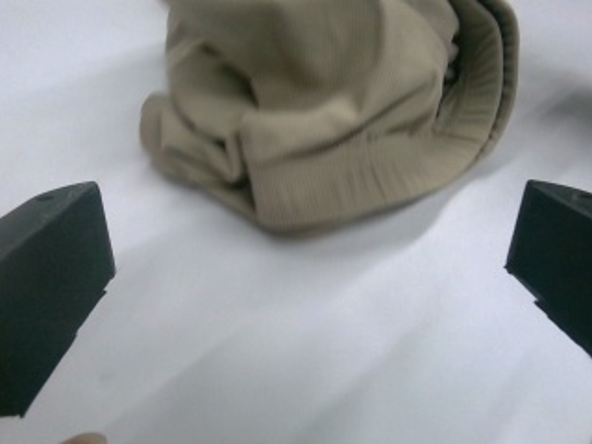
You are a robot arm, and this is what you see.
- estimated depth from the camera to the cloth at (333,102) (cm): 15
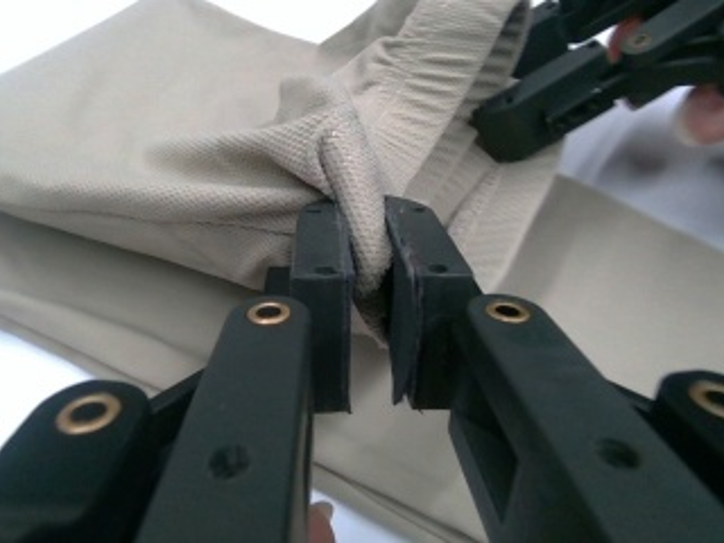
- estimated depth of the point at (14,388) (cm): 14
